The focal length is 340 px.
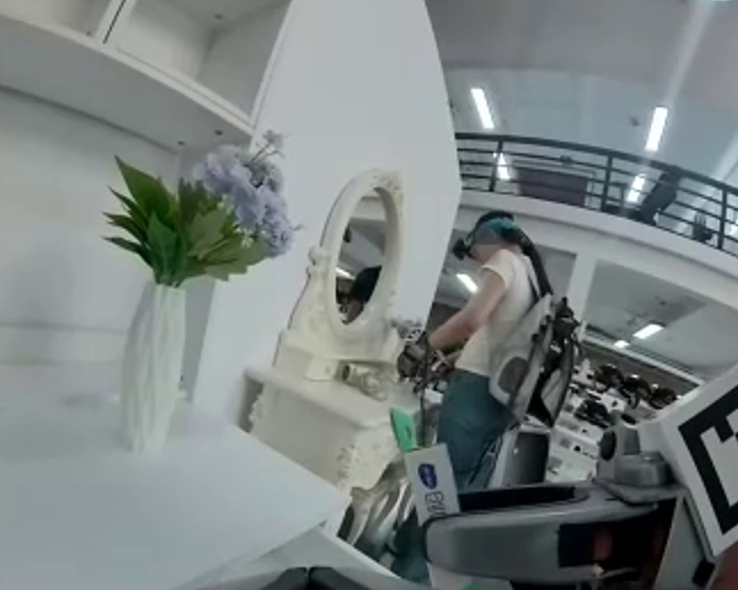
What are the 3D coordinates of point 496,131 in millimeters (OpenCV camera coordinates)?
(1646, -2135, 4532)

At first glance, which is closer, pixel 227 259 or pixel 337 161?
pixel 227 259

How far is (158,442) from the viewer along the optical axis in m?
0.349

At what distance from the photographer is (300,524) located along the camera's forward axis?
30.4 cm

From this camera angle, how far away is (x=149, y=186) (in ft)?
1.118

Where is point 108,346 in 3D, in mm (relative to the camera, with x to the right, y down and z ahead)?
(-547, 78, 604)

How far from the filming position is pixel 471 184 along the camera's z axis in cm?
463.3

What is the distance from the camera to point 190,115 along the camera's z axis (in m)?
0.545

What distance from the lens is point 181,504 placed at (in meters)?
0.263

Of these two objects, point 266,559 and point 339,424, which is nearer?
point 266,559

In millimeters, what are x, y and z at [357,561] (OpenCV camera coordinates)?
(-2, 320, 339)

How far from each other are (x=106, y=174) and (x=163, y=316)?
44.8cm

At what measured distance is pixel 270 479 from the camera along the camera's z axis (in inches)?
15.02

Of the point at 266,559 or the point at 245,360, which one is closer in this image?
the point at 266,559

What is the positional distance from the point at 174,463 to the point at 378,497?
1037 mm

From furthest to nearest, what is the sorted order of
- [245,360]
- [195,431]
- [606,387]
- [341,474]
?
[606,387] → [245,360] → [341,474] → [195,431]

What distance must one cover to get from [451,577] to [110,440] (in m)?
0.421

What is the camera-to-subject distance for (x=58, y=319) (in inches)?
20.04

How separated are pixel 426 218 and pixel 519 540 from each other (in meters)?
1.968

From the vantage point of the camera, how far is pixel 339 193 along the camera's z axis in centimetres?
127.5

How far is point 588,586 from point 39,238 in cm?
82.0

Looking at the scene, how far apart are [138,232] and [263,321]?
71.5 cm

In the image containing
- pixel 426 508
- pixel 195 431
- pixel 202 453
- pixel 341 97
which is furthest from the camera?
pixel 341 97
